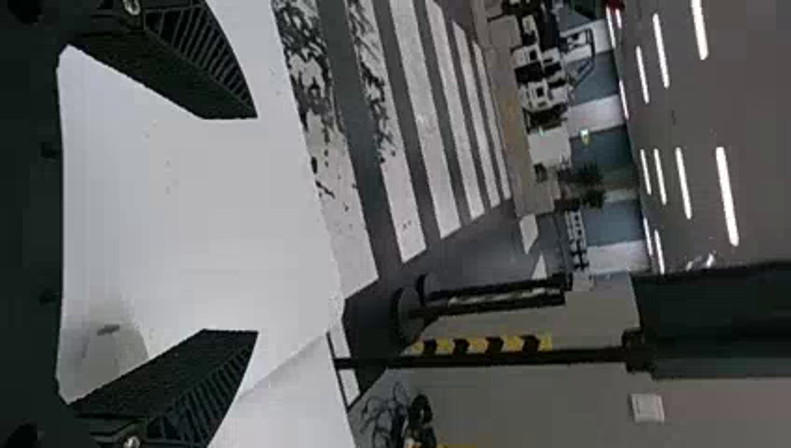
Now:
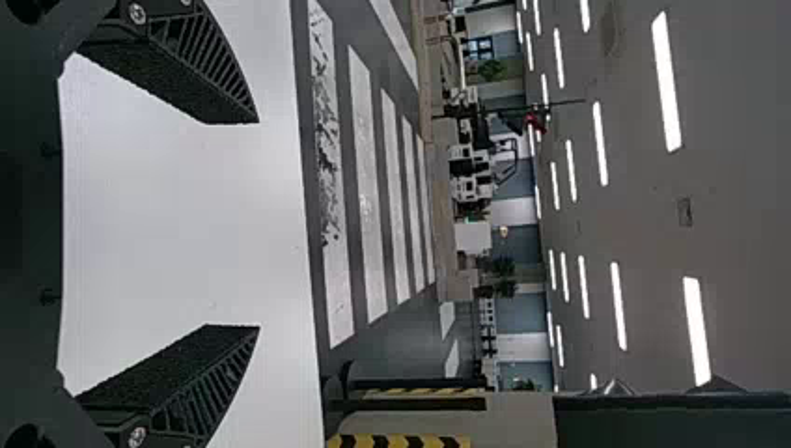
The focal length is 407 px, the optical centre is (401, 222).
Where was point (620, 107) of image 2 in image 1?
out of view
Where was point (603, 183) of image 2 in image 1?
[702, 55]
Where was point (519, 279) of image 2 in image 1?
[608, 187]
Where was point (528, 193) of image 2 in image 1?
[612, 91]
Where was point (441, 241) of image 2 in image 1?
[513, 152]
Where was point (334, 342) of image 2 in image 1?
[406, 256]
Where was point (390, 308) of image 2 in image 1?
[464, 224]
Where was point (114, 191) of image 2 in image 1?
out of view
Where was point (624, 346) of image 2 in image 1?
[735, 241]
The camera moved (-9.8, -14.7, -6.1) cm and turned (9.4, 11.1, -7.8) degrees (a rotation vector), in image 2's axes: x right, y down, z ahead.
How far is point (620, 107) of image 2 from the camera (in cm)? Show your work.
In image 1: out of view, so can't triangulate
Depth by eye ≈ 508.1 cm
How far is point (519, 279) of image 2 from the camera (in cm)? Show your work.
In image 1: (608, 187)
Lens distortion: small
Corrected for the turn = (608, 187) rotated by (-9.4, -11.1, 7.8) degrees = (516, 275)
Parallax in y = 275 − 279 = -4 px, too small to triangulate
Depth by eye ≈ 1333.4 cm
